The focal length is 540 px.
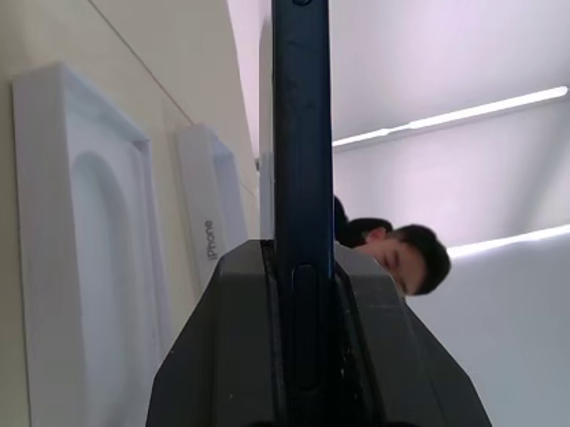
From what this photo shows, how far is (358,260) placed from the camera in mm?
84

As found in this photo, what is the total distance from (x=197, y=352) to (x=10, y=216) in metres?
0.167

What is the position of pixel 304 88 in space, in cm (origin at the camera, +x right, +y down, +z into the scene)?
(0.3, -1.8, 8.0)

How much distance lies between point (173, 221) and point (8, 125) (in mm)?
193

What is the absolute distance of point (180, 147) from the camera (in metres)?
0.454

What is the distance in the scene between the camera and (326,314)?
74mm

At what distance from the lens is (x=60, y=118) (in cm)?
21.6

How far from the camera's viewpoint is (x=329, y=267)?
75mm

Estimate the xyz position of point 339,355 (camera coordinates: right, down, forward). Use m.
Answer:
(0.007, 0.019, 0.072)

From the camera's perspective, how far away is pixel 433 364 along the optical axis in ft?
0.212

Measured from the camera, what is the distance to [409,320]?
70mm

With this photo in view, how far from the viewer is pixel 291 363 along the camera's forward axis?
0.237 ft

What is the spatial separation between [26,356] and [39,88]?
11.0cm

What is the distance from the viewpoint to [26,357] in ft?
0.638

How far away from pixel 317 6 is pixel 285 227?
0.035m

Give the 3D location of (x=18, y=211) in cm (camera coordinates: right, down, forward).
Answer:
(-10.7, -0.1, 20.9)

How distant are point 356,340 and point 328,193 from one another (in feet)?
0.070

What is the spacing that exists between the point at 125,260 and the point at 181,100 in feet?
0.793
